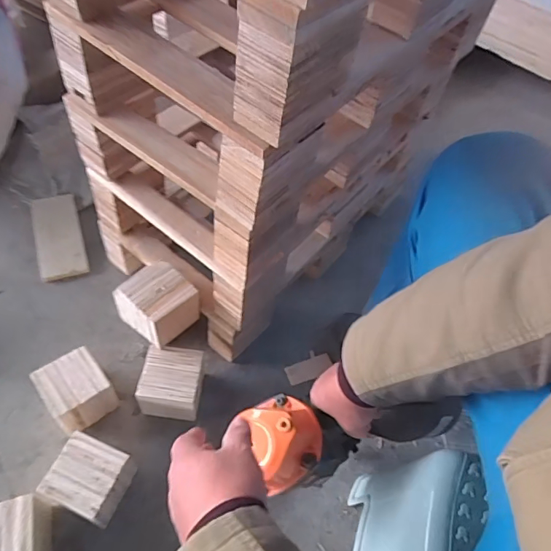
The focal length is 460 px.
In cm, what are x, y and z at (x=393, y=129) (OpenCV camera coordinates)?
(21.8, -27.1, 85.2)

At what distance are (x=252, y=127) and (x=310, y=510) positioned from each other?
0.614 metres

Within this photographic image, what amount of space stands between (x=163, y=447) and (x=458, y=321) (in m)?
0.574

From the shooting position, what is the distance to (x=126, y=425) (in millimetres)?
788

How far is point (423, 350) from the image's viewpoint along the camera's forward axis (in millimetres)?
430

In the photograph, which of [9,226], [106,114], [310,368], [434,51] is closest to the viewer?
[106,114]

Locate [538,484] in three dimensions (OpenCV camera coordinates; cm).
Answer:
(12.8, 10.2, 22.3)

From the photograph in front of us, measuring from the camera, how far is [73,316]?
0.892 metres

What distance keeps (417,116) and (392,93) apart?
0.299 metres

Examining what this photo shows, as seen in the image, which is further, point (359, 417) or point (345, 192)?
point (345, 192)

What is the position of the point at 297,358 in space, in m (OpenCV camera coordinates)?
(0.044, 0.162, 0.900)

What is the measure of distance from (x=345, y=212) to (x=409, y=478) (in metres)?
0.504

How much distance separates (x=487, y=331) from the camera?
0.381 metres

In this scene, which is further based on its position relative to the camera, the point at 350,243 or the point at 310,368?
the point at 350,243

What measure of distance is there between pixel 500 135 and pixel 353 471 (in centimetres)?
58.4

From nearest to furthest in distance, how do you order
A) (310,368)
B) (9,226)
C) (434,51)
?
(434,51) → (310,368) → (9,226)

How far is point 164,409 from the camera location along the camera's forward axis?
0.788 m

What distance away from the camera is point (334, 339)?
91.7 centimetres

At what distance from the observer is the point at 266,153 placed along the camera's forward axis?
469mm

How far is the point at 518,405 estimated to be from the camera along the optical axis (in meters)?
0.423

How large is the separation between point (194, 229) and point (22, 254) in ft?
1.500

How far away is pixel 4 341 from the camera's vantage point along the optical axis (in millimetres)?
865

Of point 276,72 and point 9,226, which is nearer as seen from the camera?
point 276,72
